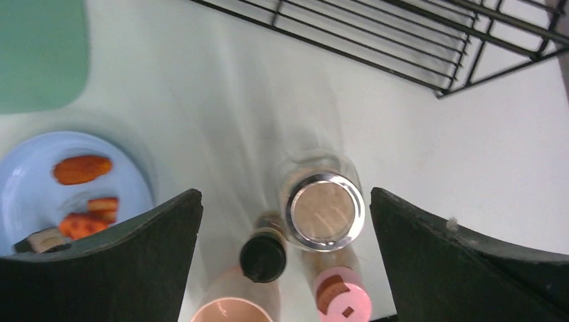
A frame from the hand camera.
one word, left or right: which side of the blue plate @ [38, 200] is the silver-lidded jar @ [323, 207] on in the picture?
Right.

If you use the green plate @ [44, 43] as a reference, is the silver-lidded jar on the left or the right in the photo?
Right.

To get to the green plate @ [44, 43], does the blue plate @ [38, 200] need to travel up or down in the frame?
Up.

